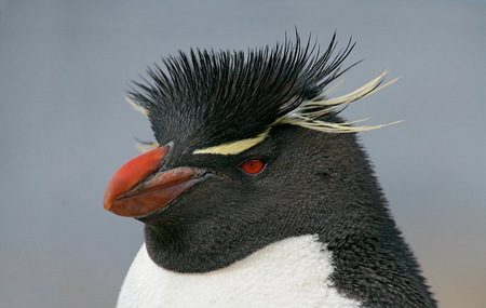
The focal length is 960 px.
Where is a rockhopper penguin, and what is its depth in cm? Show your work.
Location: (259, 188)
Edges: (139, 84), (434, 305)
Size in the image = √((434 − 139)² + (305 − 84)²) = 369 px
True size ≈ 17.0 cm
Depth = focal length × true size ÷ size in the image = 960 × 17.0 ÷ 369 = 44.2 cm
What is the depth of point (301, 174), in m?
0.45
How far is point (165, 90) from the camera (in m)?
0.47
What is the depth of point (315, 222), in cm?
44.3
